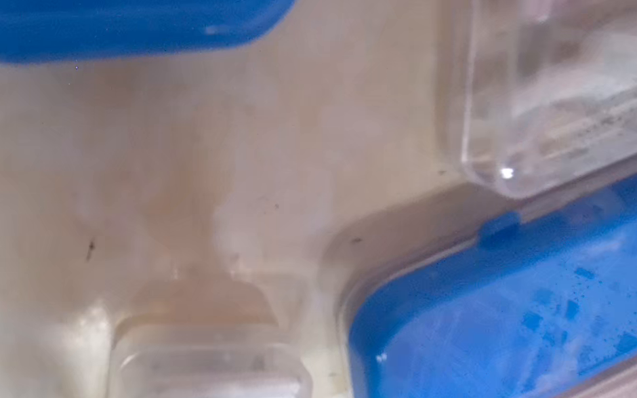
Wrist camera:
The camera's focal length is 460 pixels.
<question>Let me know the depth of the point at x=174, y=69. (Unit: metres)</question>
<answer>0.074 metres</answer>
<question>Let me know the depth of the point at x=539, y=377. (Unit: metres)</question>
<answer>0.129 metres</answer>
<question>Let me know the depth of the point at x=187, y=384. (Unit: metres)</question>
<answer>0.076 metres</answer>
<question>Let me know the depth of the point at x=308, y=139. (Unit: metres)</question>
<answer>0.092 metres</answer>
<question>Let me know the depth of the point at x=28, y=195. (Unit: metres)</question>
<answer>0.067 metres</answer>
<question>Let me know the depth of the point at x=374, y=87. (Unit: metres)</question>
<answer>0.095 metres</answer>
